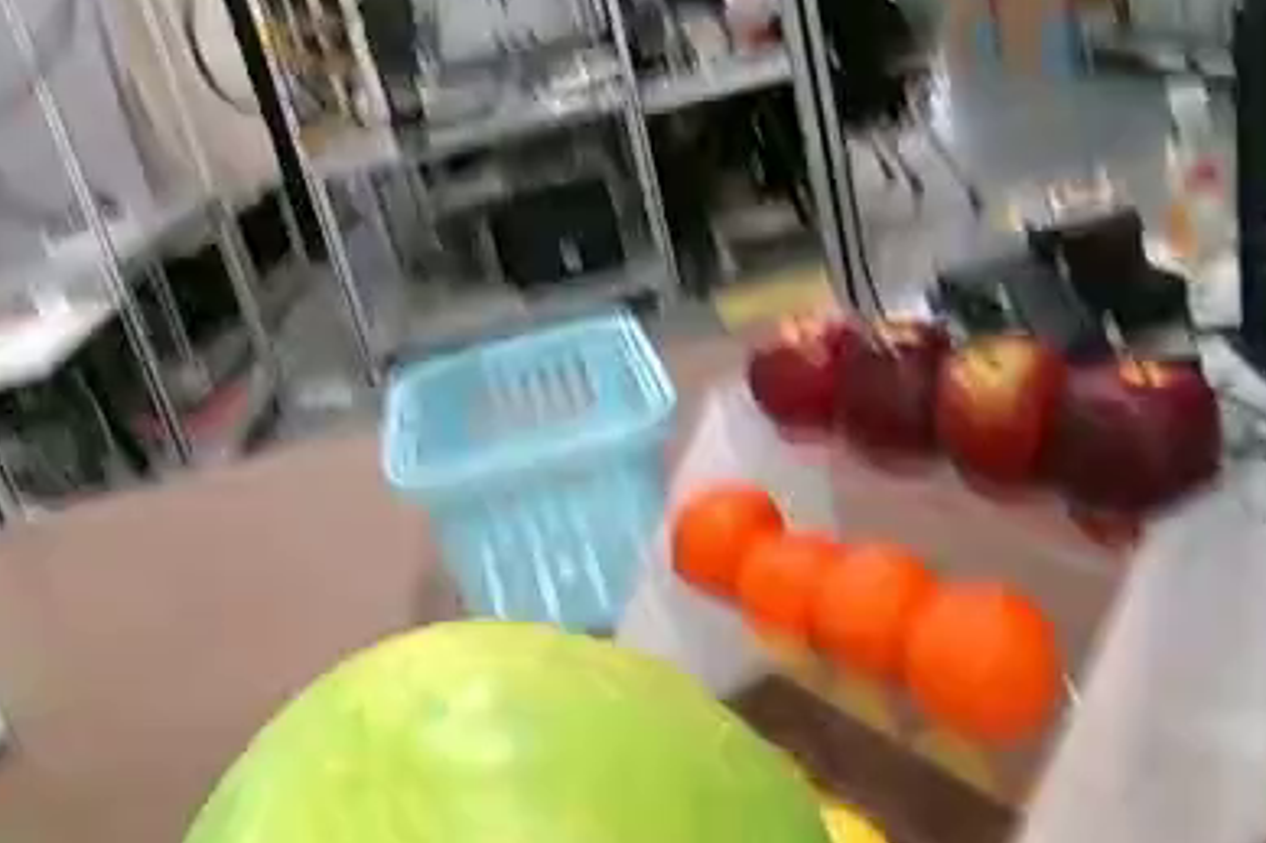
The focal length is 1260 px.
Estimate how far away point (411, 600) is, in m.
1.153
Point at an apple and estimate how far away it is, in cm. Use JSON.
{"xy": [1140, 424], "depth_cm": 55.7}
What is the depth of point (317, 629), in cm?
113.9
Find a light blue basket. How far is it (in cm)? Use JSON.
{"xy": [545, 473], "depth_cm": 93.6}
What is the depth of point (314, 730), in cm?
12.7
